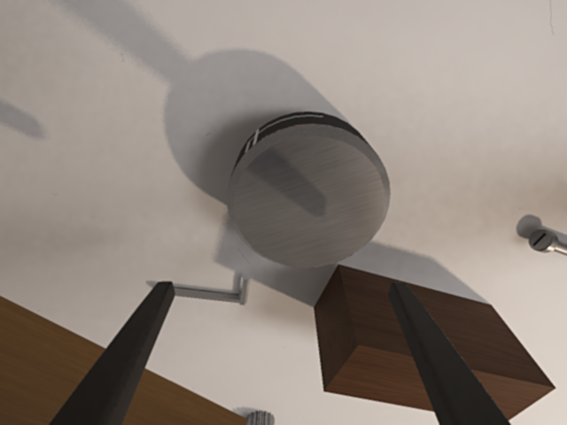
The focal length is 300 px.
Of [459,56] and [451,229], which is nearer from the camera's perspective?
[459,56]

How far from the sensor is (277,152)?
0.14m

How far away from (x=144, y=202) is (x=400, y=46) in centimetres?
16.9

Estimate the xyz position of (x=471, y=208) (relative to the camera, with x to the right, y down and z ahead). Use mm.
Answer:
(122, -3, 193)

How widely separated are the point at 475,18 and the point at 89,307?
31.4 centimetres

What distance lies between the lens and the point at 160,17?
0.14 meters

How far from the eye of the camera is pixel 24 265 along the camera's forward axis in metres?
0.21

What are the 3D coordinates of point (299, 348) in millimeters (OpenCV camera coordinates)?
(14, 122, 268)

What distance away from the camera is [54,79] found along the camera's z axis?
0.499 feet

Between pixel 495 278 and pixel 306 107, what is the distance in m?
0.19

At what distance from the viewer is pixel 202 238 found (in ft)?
0.67

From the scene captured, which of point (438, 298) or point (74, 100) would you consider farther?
point (438, 298)

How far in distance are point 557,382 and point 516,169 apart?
0.27 meters

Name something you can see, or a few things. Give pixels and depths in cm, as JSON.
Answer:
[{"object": "block", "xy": [384, 356], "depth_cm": 16.6}, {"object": "can", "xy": [307, 190], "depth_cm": 14.7}, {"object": "hex key", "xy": [218, 294], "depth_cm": 22.6}]

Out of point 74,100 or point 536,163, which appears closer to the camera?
point 74,100

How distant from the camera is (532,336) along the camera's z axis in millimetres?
261

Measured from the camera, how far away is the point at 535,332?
258 millimetres

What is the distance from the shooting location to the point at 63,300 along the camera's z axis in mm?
234
